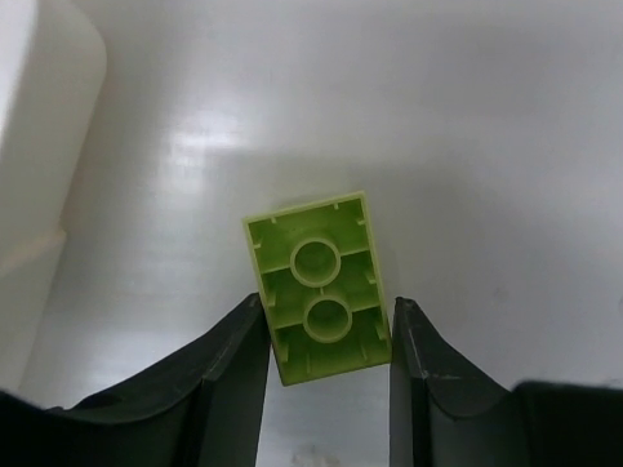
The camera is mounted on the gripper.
How far apart, point to point, are the point at (164, 9) and the pale green lego seen at (319, 288)? A rough figure will do.
0.08 m
What's the depth of the pale green lego seen at (319, 288) in this frame? A rough figure will do.
0.13 m
Give the depth of the point at (454, 89) relative to the camera. A rough figure will do.
0.14 m
Which is closer: the point at (63, 240), the point at (35, 214)?
the point at (35, 214)
